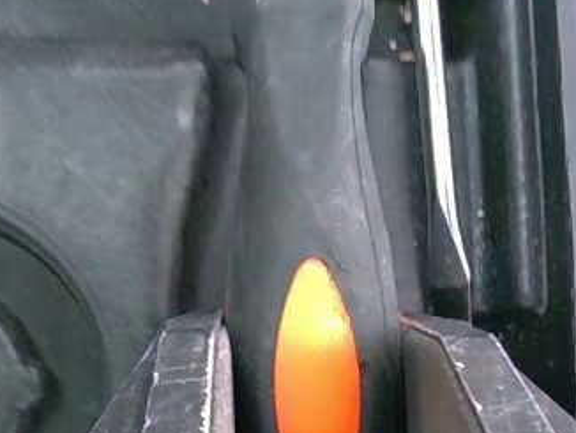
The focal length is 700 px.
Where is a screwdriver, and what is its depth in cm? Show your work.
Position in the image: (311, 288)
Opposite edges: (236, 228), (382, 220)
Apparent size = sqrt((382 - 236)**2 + (228 - 220)**2) = 146 px
Physical size ~ 1.9 cm
Depth = focal length * physical size / apparent size = 700 * 1.9 / 146 = 9.1 cm
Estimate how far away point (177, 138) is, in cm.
10.0
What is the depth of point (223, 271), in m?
0.090
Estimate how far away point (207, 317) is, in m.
0.088
